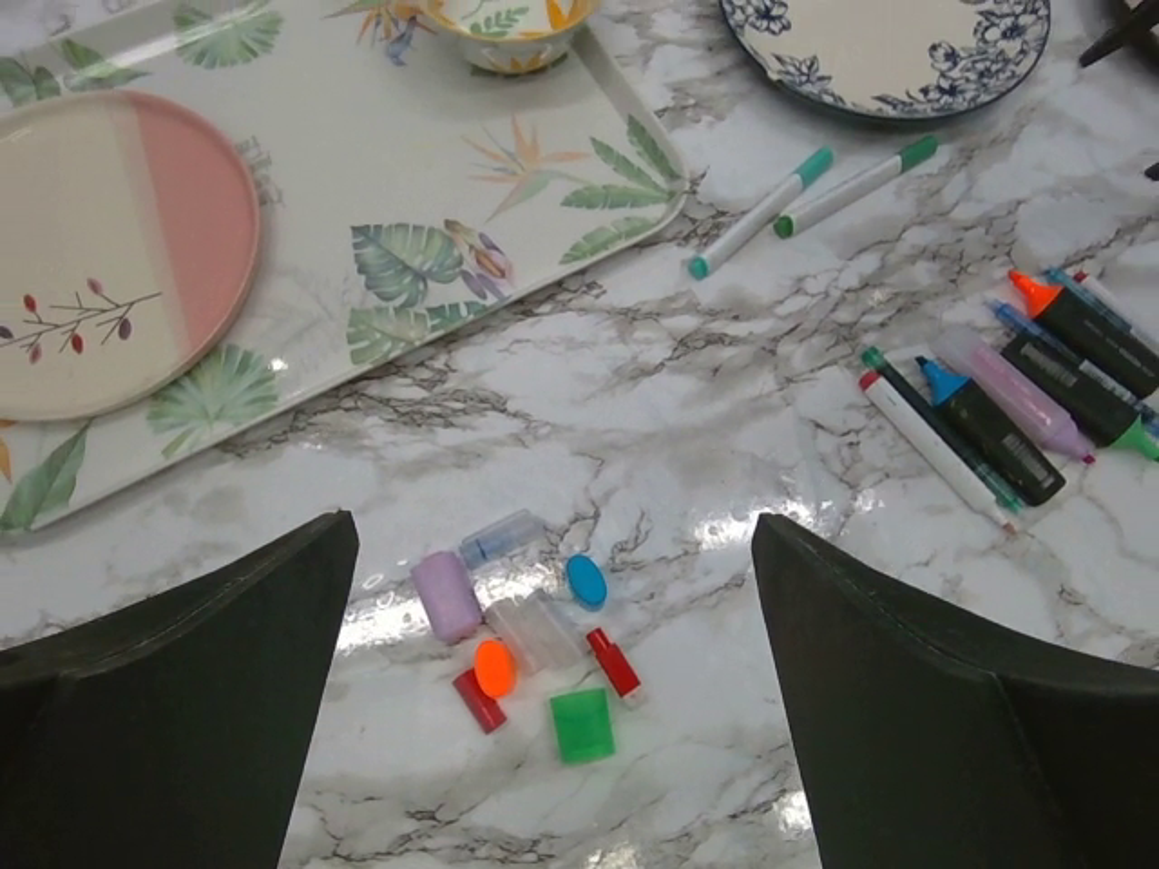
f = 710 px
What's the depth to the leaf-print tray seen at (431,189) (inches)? 16.8 inches
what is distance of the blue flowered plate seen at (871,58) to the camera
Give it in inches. 18.2 inches
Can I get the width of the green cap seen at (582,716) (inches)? 1.0 inches
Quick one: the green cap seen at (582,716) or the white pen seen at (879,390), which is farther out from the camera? the white pen
